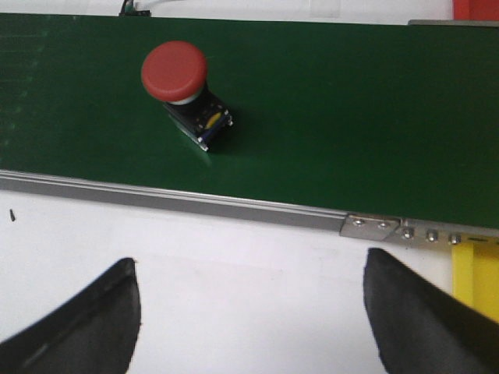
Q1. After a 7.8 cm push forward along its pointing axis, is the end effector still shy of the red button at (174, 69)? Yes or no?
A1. yes

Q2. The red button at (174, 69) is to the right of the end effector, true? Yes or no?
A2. no

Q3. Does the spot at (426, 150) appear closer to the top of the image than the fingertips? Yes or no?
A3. yes

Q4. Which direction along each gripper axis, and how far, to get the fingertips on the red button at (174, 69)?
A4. left 4.2 cm, up 5.3 cm, forward 12.3 cm

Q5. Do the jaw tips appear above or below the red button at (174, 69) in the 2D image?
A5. below

